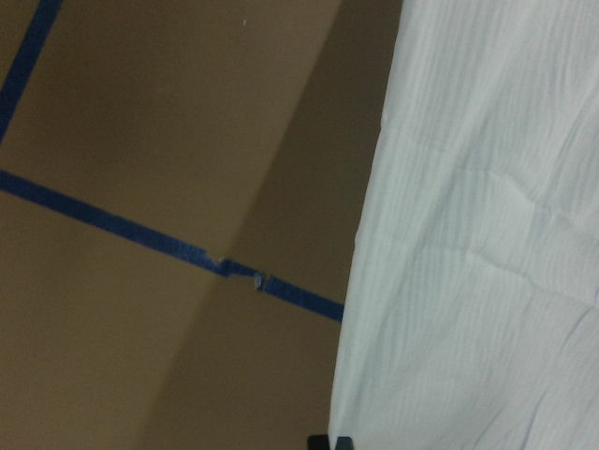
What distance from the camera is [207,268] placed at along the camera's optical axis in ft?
0.786

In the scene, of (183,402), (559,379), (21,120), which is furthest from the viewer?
(559,379)

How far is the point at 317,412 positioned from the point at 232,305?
3.19 inches

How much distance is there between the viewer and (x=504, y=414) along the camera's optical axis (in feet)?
0.857

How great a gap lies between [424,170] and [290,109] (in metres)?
0.080

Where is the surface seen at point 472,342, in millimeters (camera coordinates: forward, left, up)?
(249, -99, -66)

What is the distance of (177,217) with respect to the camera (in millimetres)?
236

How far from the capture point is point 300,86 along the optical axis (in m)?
0.240

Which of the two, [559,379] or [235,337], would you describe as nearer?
[235,337]

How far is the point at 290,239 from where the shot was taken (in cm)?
24.4

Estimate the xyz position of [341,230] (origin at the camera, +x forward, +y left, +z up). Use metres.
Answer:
(0.247, -0.023, -0.001)

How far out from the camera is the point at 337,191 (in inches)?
9.66

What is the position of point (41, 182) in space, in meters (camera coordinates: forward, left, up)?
(0.226, 0.134, 0.023)

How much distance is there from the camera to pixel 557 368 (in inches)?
10.56

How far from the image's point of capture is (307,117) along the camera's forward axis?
241 mm

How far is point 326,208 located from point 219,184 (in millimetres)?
61

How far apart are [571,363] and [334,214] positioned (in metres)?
0.177

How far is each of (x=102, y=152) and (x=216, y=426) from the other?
0.163 metres

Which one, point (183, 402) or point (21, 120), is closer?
point (21, 120)

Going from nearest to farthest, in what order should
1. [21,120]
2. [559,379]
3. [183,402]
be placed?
[21,120], [183,402], [559,379]

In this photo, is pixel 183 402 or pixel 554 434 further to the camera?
pixel 554 434

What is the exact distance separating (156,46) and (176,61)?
0.012m

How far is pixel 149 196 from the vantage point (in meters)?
0.233
